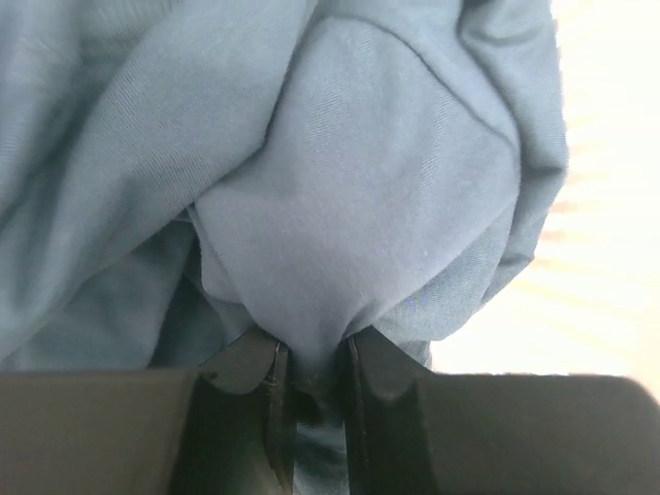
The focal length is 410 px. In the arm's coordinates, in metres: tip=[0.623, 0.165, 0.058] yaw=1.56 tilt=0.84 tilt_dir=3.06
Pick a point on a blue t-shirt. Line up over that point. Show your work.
Blue t-shirt: at (361, 186)
Where the gripper would land: (318, 300)
Error right in the picture ≈ 0.009 m
Error up in the picture ≈ 0.037 m
Picture right, in the arm's axes = (cos(yaw), sin(yaw)) = (cos(1.56), sin(1.56)) = (0.011, 1.000)
Picture up, in the arm's axes = (-sin(yaw), cos(yaw)) = (-1.000, 0.011)
Move = error right * picture right + error up * picture up = 0.009 * (0.011, 1.000) + 0.037 * (-1.000, 0.011) = (-0.037, 0.009) m
New position = tip + move = (0.623, 0.165) + (-0.037, 0.009) = (0.586, 0.174) m
Length of the move = sqrt((-0.037)^2 + 0.009^2) = 0.038 m
Already lined up (within 0.02 m)? 0.038 >= 0.02, so no
